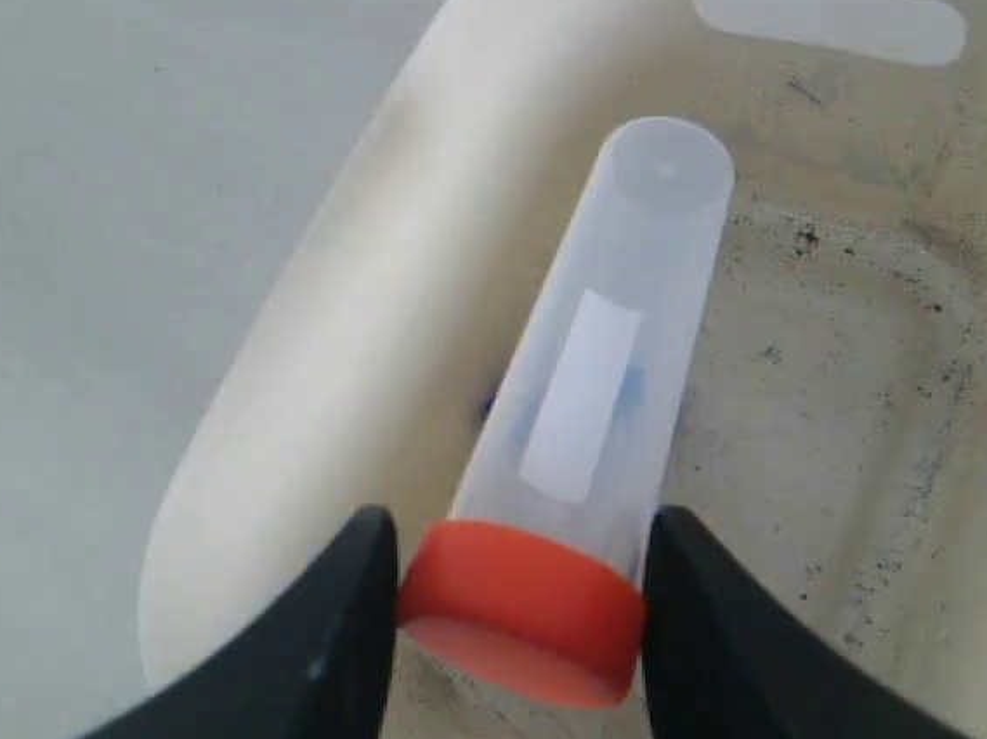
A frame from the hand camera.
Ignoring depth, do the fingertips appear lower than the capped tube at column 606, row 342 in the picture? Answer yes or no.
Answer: Yes.
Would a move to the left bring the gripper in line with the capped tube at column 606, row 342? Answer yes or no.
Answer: No.
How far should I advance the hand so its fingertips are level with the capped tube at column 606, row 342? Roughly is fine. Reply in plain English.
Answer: The remaining forward travel before the fingers are even with the capped tube at column 606, row 342 is 0.03 metres.
